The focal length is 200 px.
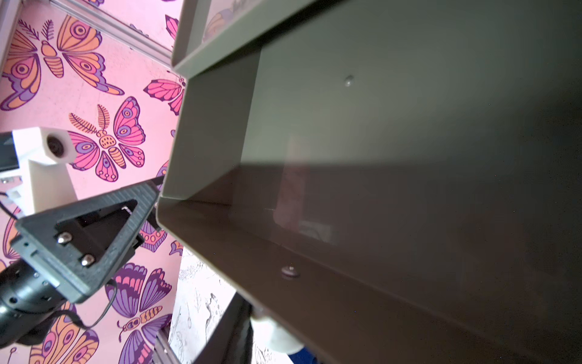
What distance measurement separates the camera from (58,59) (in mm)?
457

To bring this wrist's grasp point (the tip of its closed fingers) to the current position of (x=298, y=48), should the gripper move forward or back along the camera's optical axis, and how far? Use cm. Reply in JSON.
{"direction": "forward", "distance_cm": 3.0}

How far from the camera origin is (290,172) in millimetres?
126

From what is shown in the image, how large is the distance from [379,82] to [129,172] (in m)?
0.654

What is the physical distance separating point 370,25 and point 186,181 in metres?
0.135

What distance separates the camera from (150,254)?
1.917 ft

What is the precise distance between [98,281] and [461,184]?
0.700ft

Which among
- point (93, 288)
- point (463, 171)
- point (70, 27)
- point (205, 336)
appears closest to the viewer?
point (463, 171)

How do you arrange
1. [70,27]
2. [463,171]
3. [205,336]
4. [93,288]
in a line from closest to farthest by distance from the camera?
1. [463,171]
2. [93,288]
3. [205,336]
4. [70,27]

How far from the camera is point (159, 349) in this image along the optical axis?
56.5cm

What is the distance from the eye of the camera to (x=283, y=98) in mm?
133

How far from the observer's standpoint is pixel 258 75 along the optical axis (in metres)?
0.153

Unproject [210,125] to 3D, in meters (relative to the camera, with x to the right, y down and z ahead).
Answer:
(-0.052, -0.034, 0.141)

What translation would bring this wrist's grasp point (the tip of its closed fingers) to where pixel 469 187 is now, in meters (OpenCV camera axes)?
(0.060, -0.048, -0.028)

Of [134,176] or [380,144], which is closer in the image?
[380,144]

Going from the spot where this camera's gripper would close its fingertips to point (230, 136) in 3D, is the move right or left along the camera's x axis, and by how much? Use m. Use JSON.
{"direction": "left", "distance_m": 0.042}

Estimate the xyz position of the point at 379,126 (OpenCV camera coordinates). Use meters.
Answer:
(0.040, -0.021, 0.087)

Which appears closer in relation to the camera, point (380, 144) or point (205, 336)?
point (380, 144)

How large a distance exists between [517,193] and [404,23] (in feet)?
0.225

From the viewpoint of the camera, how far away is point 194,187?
146 mm

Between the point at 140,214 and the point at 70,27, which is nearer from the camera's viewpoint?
the point at 140,214

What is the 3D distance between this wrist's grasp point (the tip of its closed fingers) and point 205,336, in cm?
46.3

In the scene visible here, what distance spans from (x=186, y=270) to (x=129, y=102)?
0.447m

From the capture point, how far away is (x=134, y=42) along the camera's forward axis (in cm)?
53.8

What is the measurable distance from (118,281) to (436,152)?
0.720 m

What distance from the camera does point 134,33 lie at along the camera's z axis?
0.531 metres

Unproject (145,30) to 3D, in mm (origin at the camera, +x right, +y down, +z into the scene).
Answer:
(-364, -358, 530)
